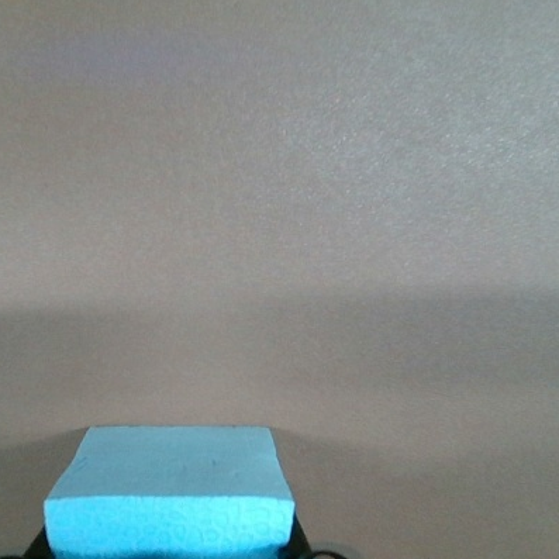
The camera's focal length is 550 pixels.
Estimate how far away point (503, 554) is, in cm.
18.8
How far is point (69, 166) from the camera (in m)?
0.170
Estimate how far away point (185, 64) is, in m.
0.167
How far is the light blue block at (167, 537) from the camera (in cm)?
12.7
